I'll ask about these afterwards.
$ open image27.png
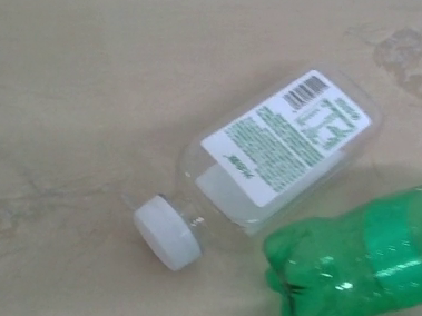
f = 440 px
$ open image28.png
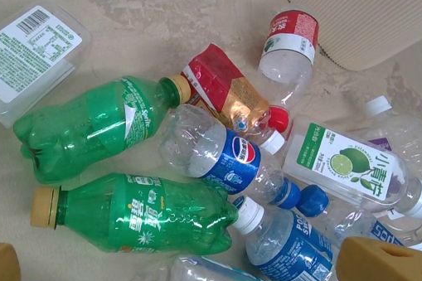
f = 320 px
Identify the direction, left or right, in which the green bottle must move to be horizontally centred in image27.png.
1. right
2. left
2
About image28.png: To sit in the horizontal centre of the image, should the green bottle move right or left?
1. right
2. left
1
